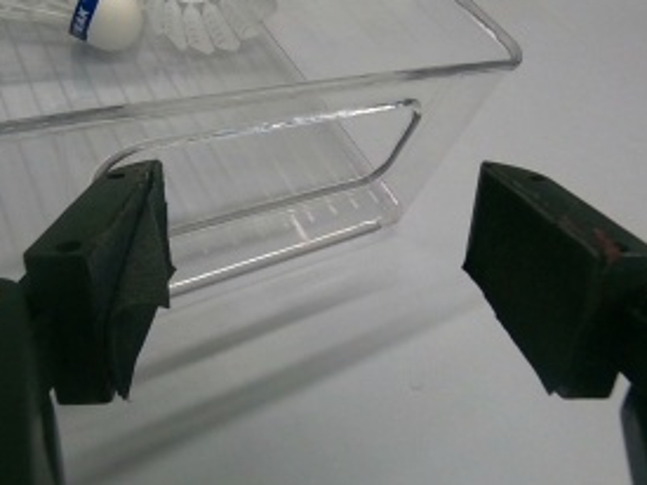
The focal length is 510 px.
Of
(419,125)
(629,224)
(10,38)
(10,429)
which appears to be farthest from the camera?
(629,224)

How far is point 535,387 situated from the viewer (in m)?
0.177

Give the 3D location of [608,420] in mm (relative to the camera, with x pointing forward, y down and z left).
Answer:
(180, 61, -97)

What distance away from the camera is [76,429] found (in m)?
0.120

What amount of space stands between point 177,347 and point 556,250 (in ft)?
0.328

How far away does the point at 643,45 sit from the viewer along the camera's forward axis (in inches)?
16.20

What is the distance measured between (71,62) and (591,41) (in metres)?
0.360

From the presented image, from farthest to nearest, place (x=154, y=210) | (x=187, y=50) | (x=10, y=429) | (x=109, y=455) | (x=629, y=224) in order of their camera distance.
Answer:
(x=629, y=224), (x=187, y=50), (x=109, y=455), (x=154, y=210), (x=10, y=429)

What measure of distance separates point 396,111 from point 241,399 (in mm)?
87

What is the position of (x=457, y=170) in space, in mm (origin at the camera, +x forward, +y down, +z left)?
(234, -33, -60)

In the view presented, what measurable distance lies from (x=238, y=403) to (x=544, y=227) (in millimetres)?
91

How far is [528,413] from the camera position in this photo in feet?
0.559

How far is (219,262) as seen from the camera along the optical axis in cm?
16.2

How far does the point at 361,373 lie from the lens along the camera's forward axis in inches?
6.16

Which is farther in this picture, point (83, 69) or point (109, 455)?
point (83, 69)

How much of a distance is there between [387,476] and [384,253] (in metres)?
0.077

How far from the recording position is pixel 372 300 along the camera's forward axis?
0.572 ft

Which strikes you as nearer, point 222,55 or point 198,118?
point 198,118

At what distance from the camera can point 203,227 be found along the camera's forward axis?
0.540ft

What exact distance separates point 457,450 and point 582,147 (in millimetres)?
201

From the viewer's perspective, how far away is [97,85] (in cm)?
19.0

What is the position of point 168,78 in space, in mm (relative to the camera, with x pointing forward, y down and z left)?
(205, -67, 64)
